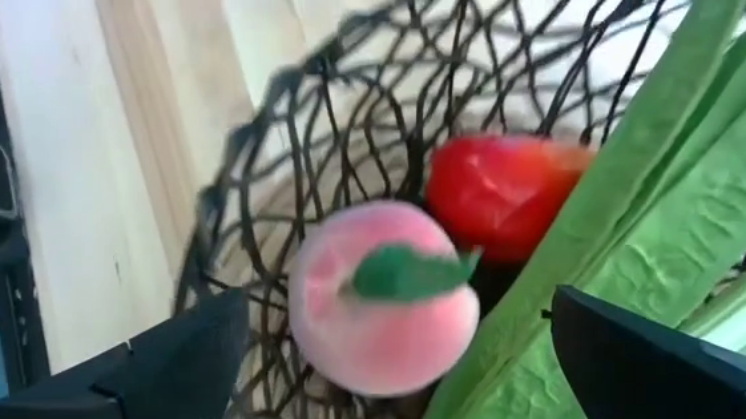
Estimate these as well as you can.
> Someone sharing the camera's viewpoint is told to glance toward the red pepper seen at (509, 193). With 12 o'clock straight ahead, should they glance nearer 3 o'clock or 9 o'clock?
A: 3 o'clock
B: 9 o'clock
A
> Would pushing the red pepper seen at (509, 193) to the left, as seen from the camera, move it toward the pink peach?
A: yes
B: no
A
